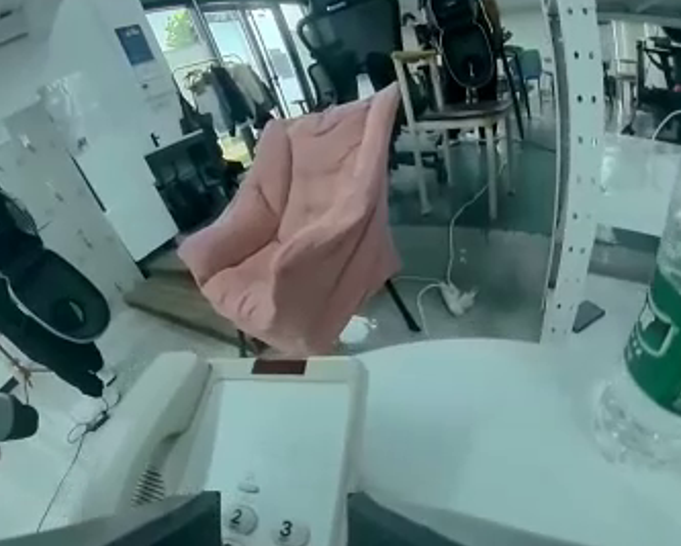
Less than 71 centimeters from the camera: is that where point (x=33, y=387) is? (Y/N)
N
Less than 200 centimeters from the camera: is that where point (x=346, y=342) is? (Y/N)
Y
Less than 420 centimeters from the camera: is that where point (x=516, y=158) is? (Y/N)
Y
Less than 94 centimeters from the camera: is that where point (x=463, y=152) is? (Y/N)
N
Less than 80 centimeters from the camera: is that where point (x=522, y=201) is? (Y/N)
N
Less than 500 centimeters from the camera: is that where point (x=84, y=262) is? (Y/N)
Y
